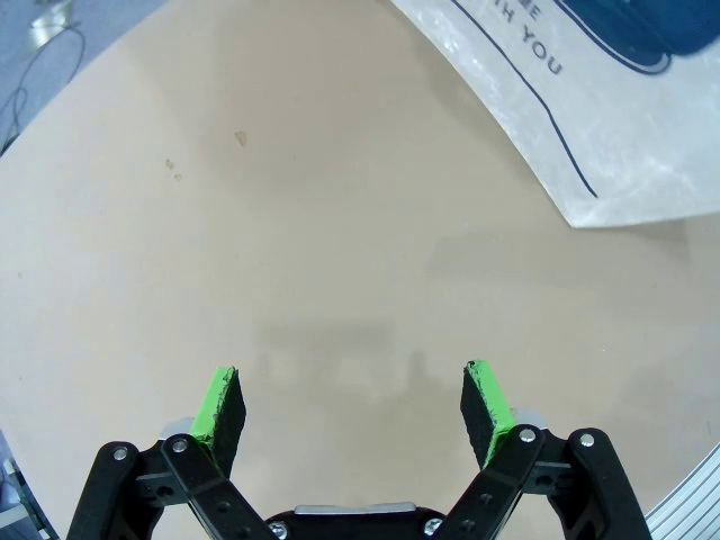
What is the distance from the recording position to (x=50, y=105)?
0.295m

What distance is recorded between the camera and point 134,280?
26.8cm

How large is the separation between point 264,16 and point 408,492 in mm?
367

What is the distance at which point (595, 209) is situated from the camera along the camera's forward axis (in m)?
0.231

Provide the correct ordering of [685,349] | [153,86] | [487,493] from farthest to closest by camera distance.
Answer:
[153,86] → [685,349] → [487,493]

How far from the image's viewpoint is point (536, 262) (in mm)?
242

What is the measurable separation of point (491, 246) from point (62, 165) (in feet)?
1.173

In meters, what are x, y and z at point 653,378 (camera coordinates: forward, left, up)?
(0.227, -0.205, -0.072)

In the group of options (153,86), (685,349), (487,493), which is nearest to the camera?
(487,493)

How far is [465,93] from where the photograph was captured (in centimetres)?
25.5

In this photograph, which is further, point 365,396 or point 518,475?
point 365,396

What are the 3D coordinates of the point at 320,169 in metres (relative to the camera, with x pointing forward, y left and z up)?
(0.260, 0.026, 0.070)

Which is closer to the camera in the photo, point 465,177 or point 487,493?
point 487,493

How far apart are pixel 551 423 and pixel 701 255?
0.563 feet

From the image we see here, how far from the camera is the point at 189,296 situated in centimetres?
26.2

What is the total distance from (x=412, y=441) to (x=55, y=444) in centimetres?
30.6

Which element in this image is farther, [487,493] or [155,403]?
[155,403]

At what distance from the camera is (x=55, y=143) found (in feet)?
0.949

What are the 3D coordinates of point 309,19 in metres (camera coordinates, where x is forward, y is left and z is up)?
(0.272, 0.038, 0.198)

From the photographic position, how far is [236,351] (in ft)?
0.840

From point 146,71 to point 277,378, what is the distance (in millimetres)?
273

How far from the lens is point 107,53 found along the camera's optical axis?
0.292 m

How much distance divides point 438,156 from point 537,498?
0.783ft
